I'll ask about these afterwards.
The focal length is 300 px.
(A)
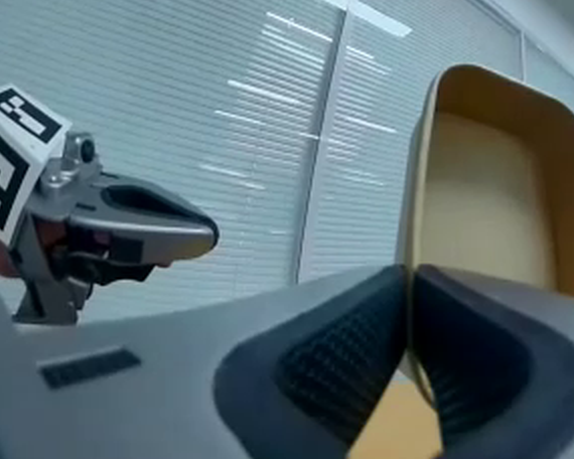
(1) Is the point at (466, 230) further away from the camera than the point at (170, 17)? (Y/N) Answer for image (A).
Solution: N.
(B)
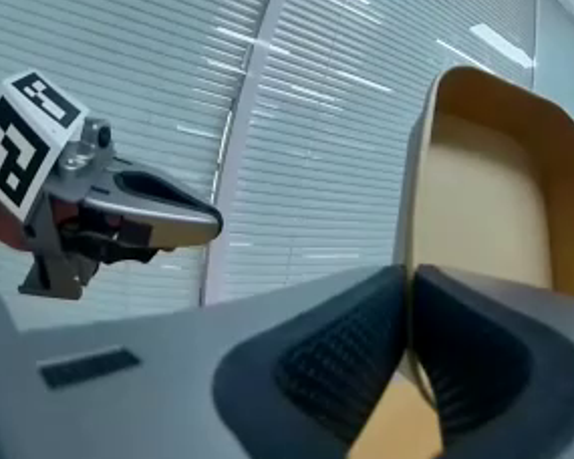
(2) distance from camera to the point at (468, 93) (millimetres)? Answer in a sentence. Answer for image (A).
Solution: Relative to the camera, the point at (468, 93) sits at a depth of 130 mm.
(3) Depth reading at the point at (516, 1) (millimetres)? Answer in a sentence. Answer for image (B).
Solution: The scene depth at the point at (516, 1) is 762 mm.
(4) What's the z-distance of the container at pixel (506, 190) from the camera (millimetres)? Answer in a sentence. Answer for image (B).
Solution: From the lens, the container at pixel (506, 190) is about 141 mm away.
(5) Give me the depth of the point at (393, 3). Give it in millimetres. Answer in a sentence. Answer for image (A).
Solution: From where the picture was taken, the point at (393, 3) is about 880 mm away.
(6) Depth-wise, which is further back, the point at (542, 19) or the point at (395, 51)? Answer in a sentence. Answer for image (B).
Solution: Comparing the point at (395, 51) and the point at (542, 19), the more distant object is the point at (542, 19).
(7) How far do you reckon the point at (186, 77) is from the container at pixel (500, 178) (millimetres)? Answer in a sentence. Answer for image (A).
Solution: From the point at (186, 77) to the container at pixel (500, 178) it is 827 mm.
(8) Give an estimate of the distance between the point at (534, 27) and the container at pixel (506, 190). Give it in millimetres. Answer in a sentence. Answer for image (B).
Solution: The segment joining the point at (534, 27) and the container at pixel (506, 190) has a length of 1418 mm.
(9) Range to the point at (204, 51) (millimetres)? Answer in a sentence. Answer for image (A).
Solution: The depth of the point at (204, 51) is 766 mm.
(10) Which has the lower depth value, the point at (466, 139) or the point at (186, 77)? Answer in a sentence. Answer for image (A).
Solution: Of the point at (186, 77) and the point at (466, 139), the one nearer the lens is the point at (466, 139).
